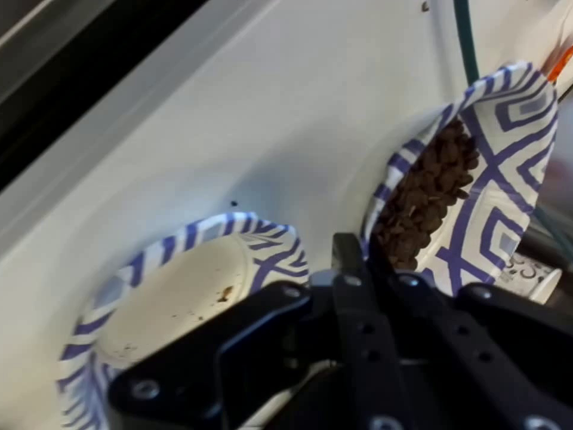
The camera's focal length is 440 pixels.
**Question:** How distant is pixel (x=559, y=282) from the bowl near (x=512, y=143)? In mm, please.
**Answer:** 321 millimetres

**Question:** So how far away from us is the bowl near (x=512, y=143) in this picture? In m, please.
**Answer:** 0.202 metres

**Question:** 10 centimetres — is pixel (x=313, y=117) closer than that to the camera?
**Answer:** nope

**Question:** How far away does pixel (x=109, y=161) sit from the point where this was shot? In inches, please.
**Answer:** 7.4 inches

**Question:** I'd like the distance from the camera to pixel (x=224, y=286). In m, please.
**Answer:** 0.282 metres

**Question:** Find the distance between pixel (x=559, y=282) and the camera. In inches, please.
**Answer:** 17.8 inches

